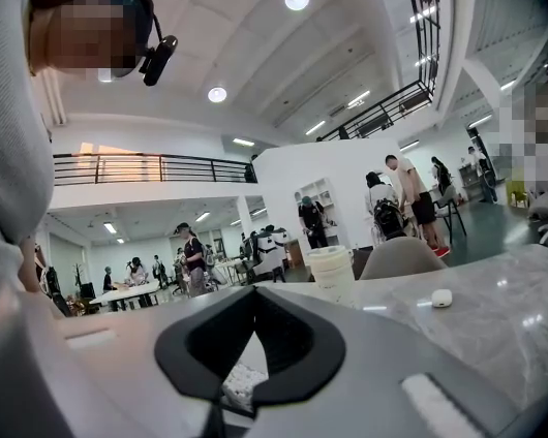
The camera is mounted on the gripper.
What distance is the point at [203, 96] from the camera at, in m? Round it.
Somewhere near 4.13 m.
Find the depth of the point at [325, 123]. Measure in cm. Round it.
About 696 cm from the camera.
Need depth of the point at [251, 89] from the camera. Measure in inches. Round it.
Its depth is about 178 in.
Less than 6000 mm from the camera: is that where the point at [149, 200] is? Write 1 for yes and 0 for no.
1
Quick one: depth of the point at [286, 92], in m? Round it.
Maybe 5.03 m.
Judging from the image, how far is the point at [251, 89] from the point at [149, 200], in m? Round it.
roughly 5.04 m
